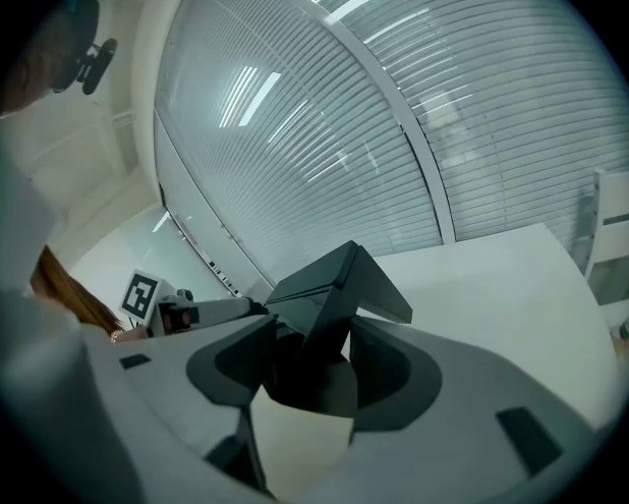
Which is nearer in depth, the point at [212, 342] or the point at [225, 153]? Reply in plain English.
the point at [212, 342]

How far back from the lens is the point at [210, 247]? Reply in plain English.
Its depth is about 139.5 centimetres.

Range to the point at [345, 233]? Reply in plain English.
The camera is 54.2 centimetres from the point at [345, 233].

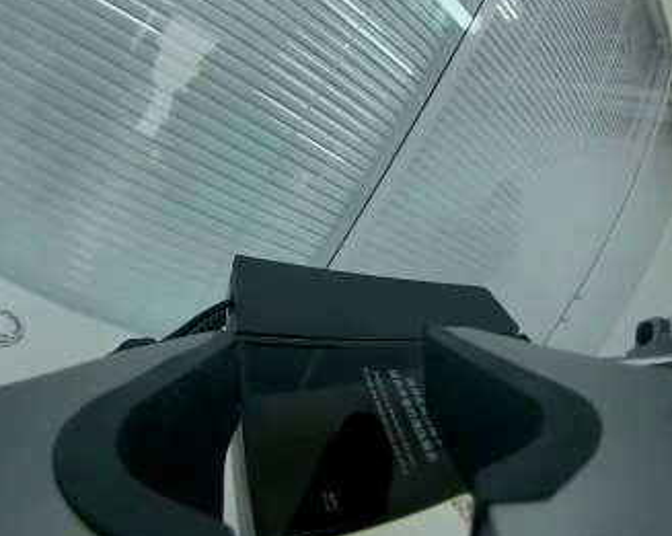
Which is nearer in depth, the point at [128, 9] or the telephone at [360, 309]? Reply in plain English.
the telephone at [360, 309]

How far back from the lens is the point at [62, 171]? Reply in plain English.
Its depth is about 34.1 centimetres.

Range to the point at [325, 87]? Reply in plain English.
The camera is 41.5 centimetres from the point at [325, 87].

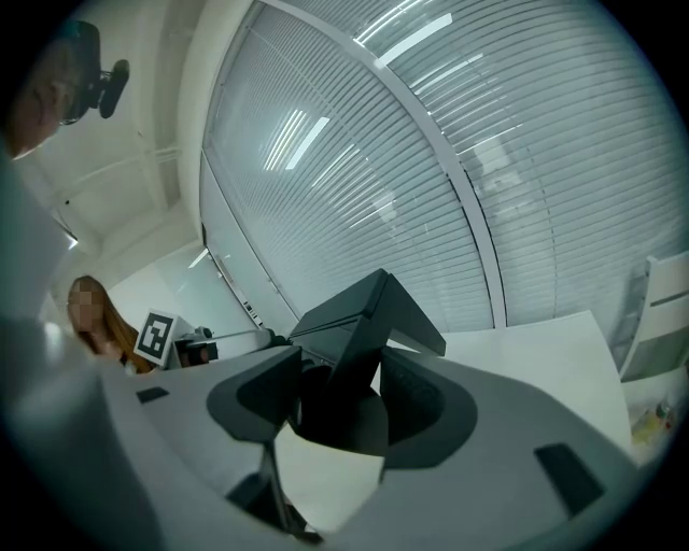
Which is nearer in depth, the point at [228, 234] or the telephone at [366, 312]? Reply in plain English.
the telephone at [366, 312]

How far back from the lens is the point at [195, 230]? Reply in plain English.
Its depth is about 214.8 centimetres.

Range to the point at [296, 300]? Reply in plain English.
The camera is 100.6 centimetres from the point at [296, 300].

